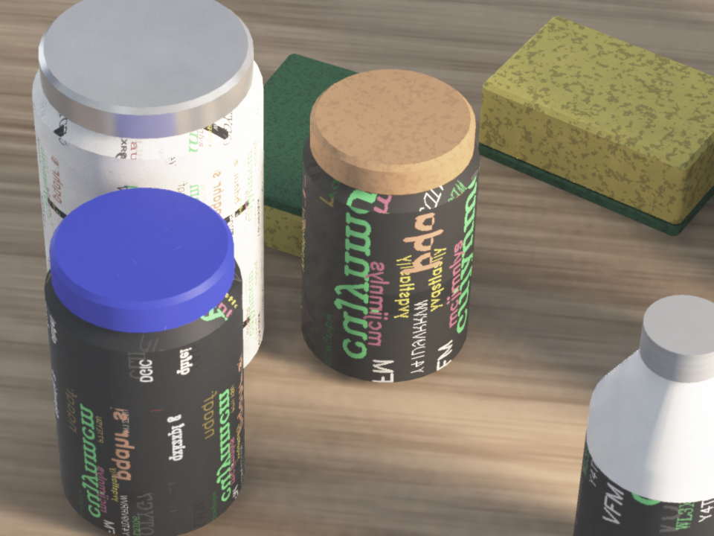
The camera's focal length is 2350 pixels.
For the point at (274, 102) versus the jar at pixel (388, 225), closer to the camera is the jar at pixel (388, 225).
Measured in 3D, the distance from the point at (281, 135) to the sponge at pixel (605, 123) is 5.6 inches.
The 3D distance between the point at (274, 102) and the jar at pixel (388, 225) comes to 6.8 inches.
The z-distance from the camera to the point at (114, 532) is 35.3 inches.
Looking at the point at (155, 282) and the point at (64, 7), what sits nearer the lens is the point at (155, 282).
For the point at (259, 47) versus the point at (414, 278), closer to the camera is the point at (414, 278).
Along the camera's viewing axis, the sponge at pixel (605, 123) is 40.8 inches out.
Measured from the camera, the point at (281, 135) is 41.0 inches away.
